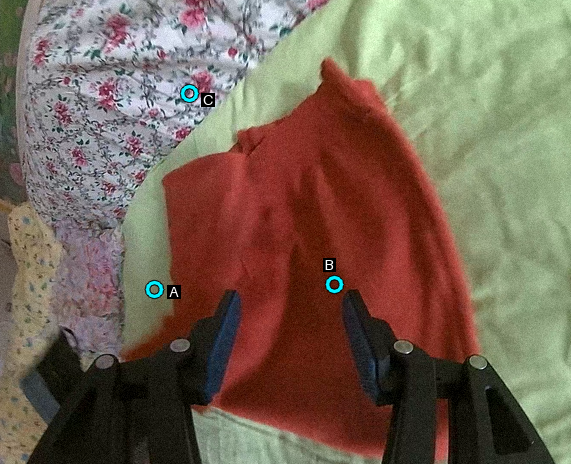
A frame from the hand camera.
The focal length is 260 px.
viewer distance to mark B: 164 millimeters
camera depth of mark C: 310 millimeters
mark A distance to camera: 427 millimeters
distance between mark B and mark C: 314 millimeters
